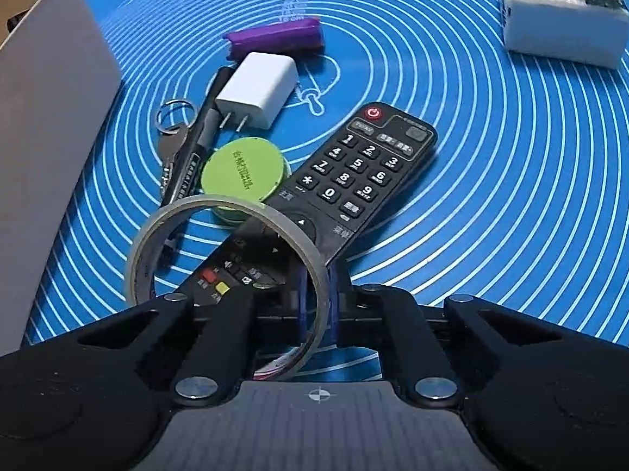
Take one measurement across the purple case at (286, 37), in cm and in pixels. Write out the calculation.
Physical size ≈ 6.2 cm
Opposite edges: (231, 45), (321, 32)
Apparent size = sqrt((321 - 231)^2 + (45 - 32)^2) = 91 px
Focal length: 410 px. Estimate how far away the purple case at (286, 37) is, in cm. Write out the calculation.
Distance from the camera = focal length * physical size / apparent size = 410 * 6.2 / 91 = 27.9 cm
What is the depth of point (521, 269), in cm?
17.6
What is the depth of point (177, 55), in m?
0.322
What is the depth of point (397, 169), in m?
0.194
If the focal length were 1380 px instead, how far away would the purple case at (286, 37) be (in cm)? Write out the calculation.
Distance from the camera = focal length * physical size / apparent size = 1380 * 6.2 / 91 = 94.0 cm
